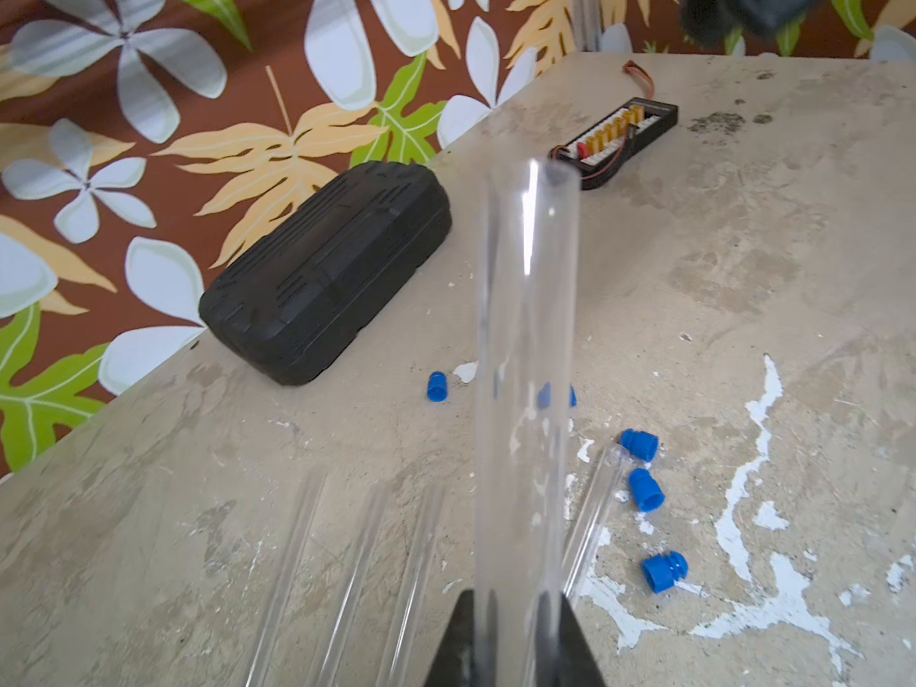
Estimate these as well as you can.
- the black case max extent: 24 cm
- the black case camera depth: 35 cm
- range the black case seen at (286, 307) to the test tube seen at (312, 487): 14 cm
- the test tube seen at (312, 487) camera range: 32 cm
